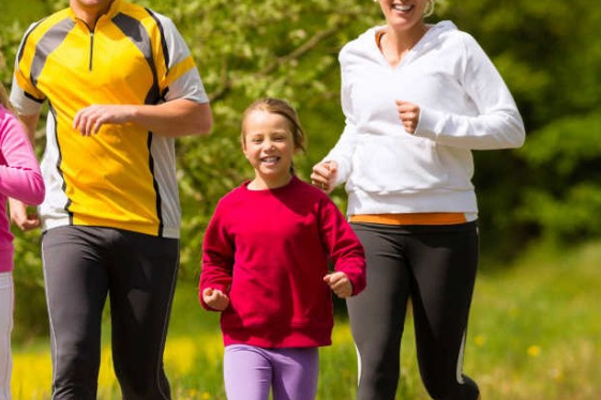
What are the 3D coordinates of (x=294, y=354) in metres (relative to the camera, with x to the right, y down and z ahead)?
(-0.02, 0.51, 11.83)

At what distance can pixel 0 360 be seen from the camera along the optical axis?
12282 mm

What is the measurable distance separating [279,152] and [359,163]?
0.78 m

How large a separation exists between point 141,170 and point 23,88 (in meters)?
0.69

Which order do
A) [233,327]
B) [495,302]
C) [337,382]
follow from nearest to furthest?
[233,327] < [337,382] < [495,302]

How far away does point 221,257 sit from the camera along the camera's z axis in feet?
39.3

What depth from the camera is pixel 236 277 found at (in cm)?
1190

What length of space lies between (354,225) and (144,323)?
2.79 ft

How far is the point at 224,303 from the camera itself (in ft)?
38.7

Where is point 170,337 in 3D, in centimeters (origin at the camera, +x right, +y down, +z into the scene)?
(-164, 174, 4506)

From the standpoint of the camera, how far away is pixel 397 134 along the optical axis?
1256cm

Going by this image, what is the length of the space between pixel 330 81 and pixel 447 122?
13087mm

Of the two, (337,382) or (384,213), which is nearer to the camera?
(384,213)

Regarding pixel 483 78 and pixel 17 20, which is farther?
pixel 17 20

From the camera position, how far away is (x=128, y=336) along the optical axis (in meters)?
12.6

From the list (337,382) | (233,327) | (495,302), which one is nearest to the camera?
(233,327)

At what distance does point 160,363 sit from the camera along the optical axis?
1289 cm

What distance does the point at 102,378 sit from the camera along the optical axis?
20983mm

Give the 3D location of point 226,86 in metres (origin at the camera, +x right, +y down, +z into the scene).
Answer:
(-0.46, -0.71, 22.28)

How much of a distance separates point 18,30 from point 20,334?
27.6 m

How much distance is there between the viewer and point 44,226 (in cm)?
1264

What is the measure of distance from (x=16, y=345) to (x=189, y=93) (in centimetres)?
3473

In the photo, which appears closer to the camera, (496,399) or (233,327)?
(233,327)
